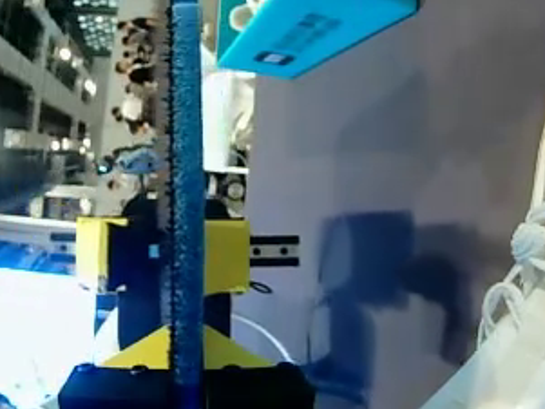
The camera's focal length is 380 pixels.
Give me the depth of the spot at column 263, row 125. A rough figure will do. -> 81 cm
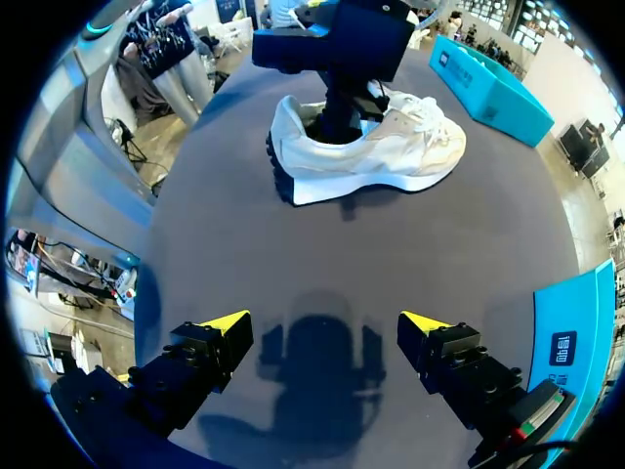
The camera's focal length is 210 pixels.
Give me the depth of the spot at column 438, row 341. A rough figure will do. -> 7 cm
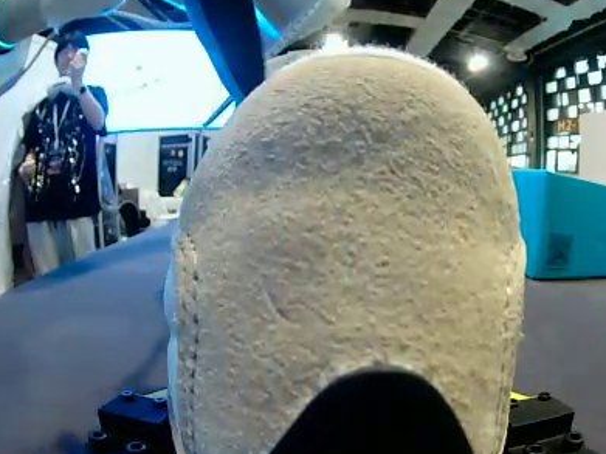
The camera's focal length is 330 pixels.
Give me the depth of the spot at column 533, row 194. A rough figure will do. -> 34 cm
